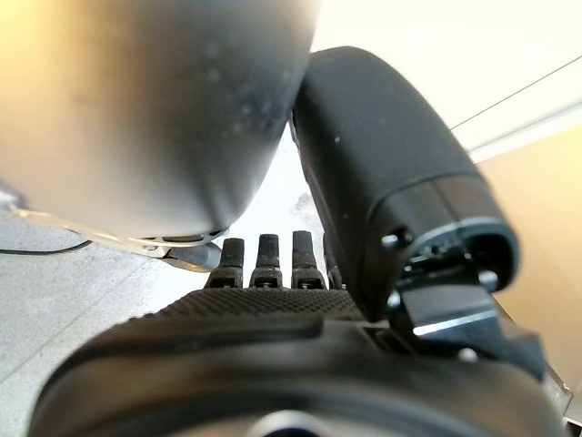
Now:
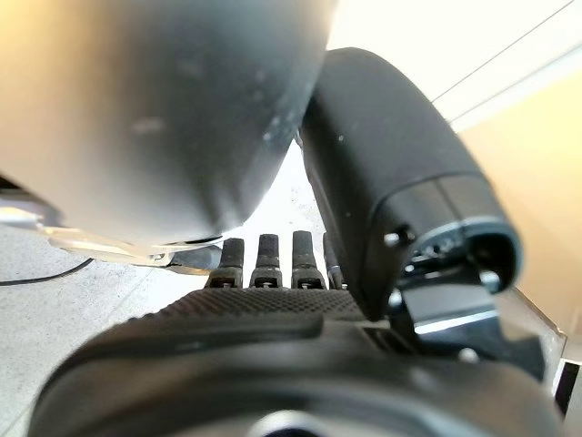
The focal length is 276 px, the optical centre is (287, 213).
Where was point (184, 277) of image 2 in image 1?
[179, 271]
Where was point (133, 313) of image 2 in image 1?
[123, 300]
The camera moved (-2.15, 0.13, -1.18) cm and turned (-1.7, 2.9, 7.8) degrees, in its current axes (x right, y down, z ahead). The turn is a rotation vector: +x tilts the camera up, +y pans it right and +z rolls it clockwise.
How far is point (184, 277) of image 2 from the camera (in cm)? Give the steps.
Same point in image 1: (179, 271)
Lens distortion: small
Corrected for the turn = (179, 271) rotated by (1.7, -2.9, -7.8) degrees = (172, 279)
Parallax in x = 172 − 184 = -12 px
Pixels from centre = 172 − 287 = -115 px
Depth = (focal length × move right − pixels from centre × move ahead) / parallax = (276 × (-2.15) − (-115) × (-1.18)) / (-12) = (-593.4 − 135.7) / (-12) = -729.1 / (-12) = 60.8 cm
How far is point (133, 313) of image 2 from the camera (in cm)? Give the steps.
Same point in image 1: (123, 300)
Lens distortion: small
Corrected for the turn = (123, 300) rotated by (1.7, -2.9, -7.8) degrees = (119, 316)
Parallax in x = 119 − 133 = -14 px
Pixels from centre = 119 − 287 = -168 px
Depth = (focal length × move right − pixels from centre × move ahead) / parallax = (276 × (-2.15) − (-168) × (-1.18)) / (-14) = (-593.4 − 198.24) / (-14) = -791.64 / (-14) = 56.5 cm
